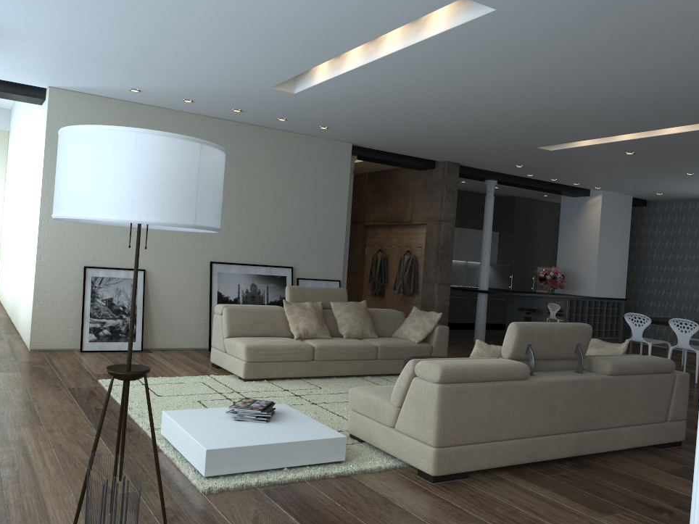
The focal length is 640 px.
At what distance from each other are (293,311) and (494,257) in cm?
843

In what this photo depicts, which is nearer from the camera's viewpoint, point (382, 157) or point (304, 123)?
point (304, 123)

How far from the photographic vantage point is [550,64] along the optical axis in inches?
205

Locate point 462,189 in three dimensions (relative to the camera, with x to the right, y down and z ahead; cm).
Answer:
(243, -156, 1382)

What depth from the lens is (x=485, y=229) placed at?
449 inches

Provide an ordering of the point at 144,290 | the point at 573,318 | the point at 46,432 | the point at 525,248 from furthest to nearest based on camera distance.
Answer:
1. the point at 525,248
2. the point at 573,318
3. the point at 144,290
4. the point at 46,432

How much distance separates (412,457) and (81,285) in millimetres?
5145

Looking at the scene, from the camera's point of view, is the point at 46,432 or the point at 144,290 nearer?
the point at 46,432

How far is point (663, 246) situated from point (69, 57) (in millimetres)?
11578

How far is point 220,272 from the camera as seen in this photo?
839cm

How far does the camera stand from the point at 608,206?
12415mm

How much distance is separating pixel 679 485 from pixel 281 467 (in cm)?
253

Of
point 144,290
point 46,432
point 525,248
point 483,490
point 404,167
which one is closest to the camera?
point 483,490

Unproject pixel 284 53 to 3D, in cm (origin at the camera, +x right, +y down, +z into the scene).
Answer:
(-55, -178, 547)

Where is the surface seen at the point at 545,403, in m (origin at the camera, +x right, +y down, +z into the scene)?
(1.29, 0.93, 4.22)

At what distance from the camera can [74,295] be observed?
7.53 meters

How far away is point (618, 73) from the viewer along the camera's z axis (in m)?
5.32

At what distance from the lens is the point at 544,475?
13.4 ft

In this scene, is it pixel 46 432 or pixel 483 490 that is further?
pixel 46 432

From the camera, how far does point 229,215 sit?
27.8 feet

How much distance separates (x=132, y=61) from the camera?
6.06m

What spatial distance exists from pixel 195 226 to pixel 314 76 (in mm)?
4151

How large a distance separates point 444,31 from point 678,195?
9385mm
